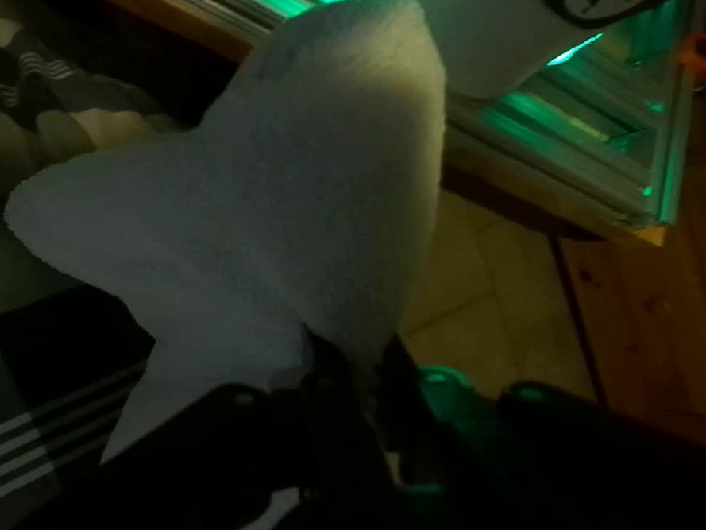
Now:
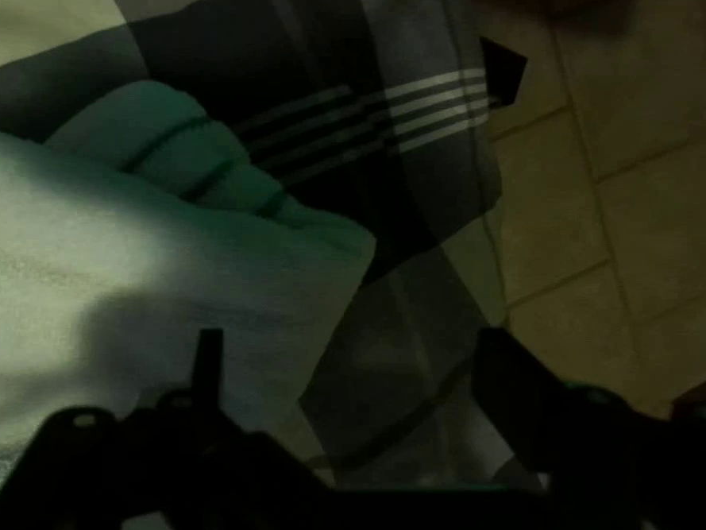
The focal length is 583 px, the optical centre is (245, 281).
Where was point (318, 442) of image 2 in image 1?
out of view
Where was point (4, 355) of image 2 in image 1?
out of view
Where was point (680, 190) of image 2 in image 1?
[467, 342]
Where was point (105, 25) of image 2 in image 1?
out of view
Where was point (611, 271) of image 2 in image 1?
hidden
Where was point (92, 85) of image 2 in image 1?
out of view
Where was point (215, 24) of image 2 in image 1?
[59, 315]
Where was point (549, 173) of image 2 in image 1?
hidden
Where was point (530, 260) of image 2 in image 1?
hidden
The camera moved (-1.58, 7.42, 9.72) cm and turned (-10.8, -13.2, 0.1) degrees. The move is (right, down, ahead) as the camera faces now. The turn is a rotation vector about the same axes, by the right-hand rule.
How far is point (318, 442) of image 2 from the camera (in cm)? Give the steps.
Same point in image 1: out of view, so can't triangulate
Depth by eye ≈ 29.3 cm
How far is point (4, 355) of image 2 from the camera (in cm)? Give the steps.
Same point in image 1: out of view, so can't triangulate
Depth by eye ≈ 21.8 cm
